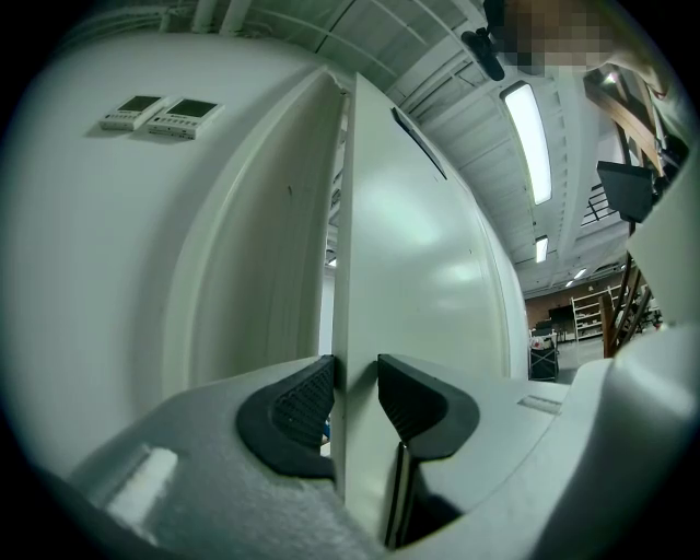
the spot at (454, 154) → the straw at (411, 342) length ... Not found.
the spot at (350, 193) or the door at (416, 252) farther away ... The door at (416, 252).
